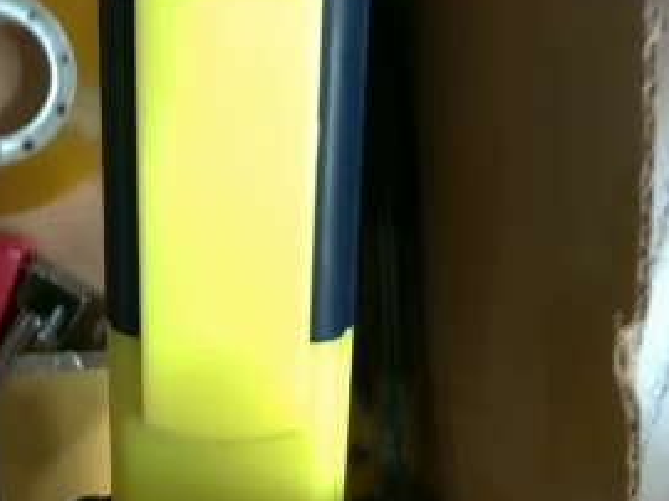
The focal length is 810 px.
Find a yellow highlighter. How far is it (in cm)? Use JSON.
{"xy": [229, 43], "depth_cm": 6.8}
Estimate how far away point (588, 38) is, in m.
0.088
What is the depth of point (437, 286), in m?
0.149
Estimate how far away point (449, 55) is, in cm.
13.9
